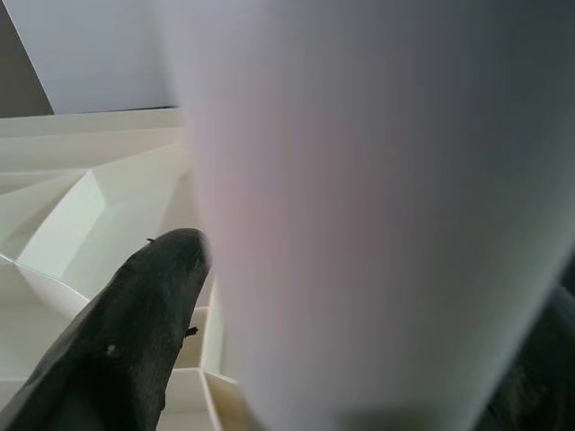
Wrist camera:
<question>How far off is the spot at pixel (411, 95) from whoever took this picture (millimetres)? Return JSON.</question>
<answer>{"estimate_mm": 57}</answer>
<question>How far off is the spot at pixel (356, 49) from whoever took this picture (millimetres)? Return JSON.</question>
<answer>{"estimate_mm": 57}</answer>
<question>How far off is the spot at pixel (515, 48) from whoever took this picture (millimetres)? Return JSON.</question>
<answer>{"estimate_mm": 44}</answer>
